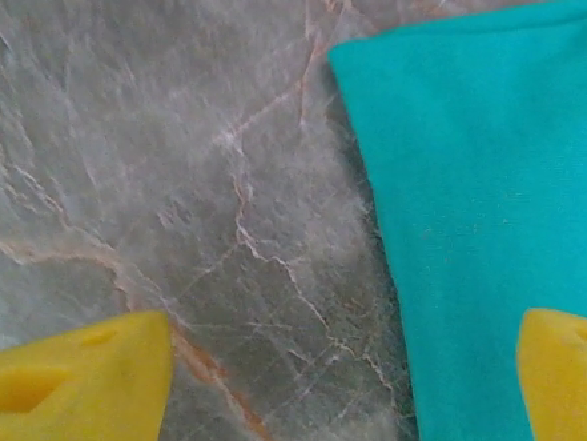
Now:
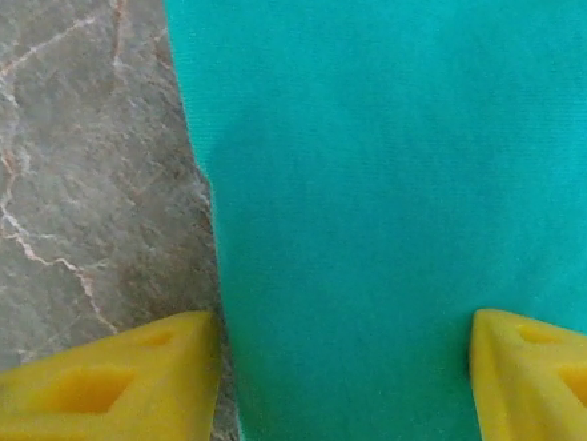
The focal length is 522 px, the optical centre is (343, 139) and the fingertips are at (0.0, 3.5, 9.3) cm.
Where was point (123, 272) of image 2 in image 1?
[315, 264]
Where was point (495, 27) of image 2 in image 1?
[547, 75]
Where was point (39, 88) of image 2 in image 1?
[256, 142]
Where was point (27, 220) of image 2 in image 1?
[252, 231]
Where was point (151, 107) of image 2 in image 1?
[325, 149]
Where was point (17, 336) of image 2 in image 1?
[250, 312]
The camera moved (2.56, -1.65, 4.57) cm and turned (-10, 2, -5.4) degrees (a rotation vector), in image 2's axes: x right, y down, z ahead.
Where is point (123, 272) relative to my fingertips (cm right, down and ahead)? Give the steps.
Match in image 1: (315, 264)
Lens distortion: small
Without the rotation = (315, 264) rotated by (10, -2, 5.4) degrees = (290, 167)
Shift in x = 290 - 123 = 167 px
Pixels from centre = 290 - 343 = -53 px
Depth = (focal length * move right - pixels from centre * move ahead) / shift = (522 * 2.56 - (-53) * 4.57) / 167 = (1336.32 - (-242.21)) / 167 = 1578.53 / 167 = 9.5 cm
Right of the camera = (x - centre x) * depth / focal length = (123 - 343) * 9.5 / 522 = -4.0 cm
Down from the camera = (y - centre y) * depth / focal length = (272 - 139) * 9.5 / 522 = 2.4 cm
From the fingertips = (right, down, depth) - fingertips = (-4.0, 2.4, 9.5) - (0.0, 3.5, 9.3) = (-4.0, -1.1, 0.2) cm
Would closing now pinch that exact spot? maybe
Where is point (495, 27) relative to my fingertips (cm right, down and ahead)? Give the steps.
Match in image 1: (547, 75)
Lens distortion: small
Without the rotation = (547, 75) rotated by (10, -2, 5.4) degrees = (542, 1)
Shift in x = 542 - 495 = 47 px
Pixels from centre = 542 - 343 = 199 px
Depth = (focal length * move right - pixels from centre * move ahead) / shift = (522 * 2.56 - 199 * 4.57) / 47 = (1336.32 - 909.43) / 47 = 426.89 / 47 = 9.1 cm
Right of the camera = (x - centre x) * depth / focal length = (495 - 343) * 9.1 / 522 = 2.6 cm
Down from the camera = (y - centre y) * depth / focal length = (27 - 139) * 9.1 / 522 = -2.0 cm
From the fingertips = (right, down, depth) - fingertips = (2.6, -2.0, 9.1) - (0.0, 3.5, 9.3) = (2.6, -5.5, -0.2) cm
Would closing now pinch that exact spot? no
